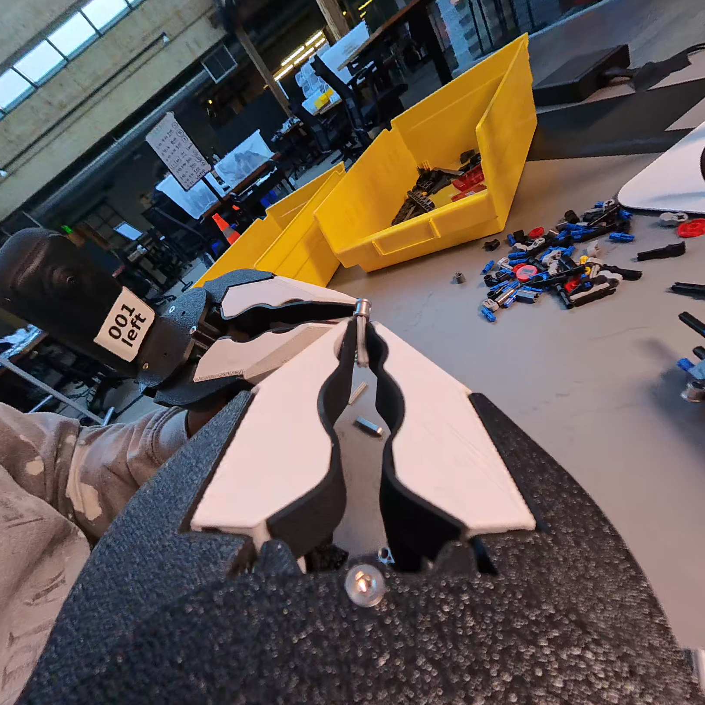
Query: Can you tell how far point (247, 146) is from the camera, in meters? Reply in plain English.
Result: The depth at point (247, 146) is 2.70 meters.
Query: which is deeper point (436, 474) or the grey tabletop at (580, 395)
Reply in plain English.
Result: Of point (436, 474) and the grey tabletop at (580, 395), the one sitting further away is the grey tabletop at (580, 395).
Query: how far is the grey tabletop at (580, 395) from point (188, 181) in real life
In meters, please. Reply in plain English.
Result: The Euclidean distance from point (188, 181) to the grey tabletop at (580, 395) measures 2.48 meters.
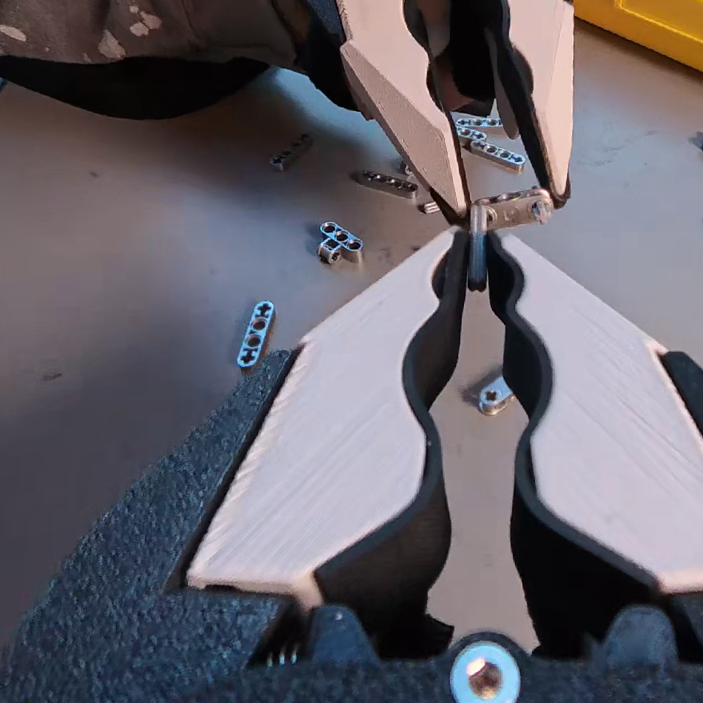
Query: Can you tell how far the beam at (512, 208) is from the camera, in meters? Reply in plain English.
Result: The depth at the beam at (512, 208) is 0.16 meters.
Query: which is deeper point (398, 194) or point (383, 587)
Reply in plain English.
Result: Of point (398, 194) and point (383, 587), the one sitting further away is point (398, 194).
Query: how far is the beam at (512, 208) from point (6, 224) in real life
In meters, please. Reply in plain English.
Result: The Euclidean distance from point (6, 224) to the beam at (512, 208) measures 0.24 meters.
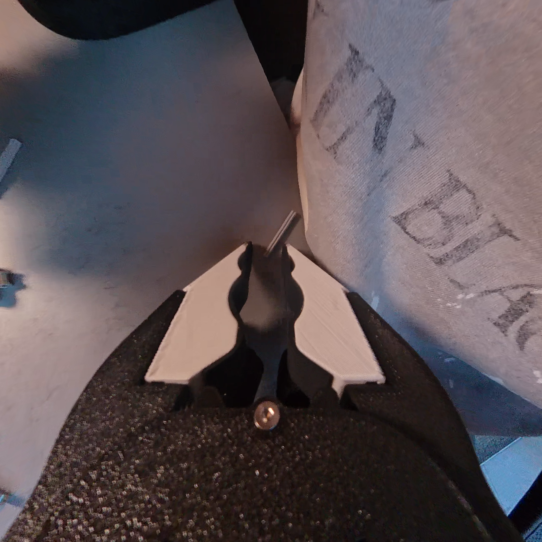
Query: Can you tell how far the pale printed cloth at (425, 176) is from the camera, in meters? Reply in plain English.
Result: The depth at the pale printed cloth at (425, 176) is 0.08 meters.
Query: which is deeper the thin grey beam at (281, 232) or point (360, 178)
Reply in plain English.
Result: Of the thin grey beam at (281, 232) and point (360, 178), the one sitting further away is the thin grey beam at (281, 232).
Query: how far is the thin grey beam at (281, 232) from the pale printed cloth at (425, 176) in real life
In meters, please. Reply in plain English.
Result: The Euclidean distance from the pale printed cloth at (425, 176) to the thin grey beam at (281, 232) measures 0.09 meters.
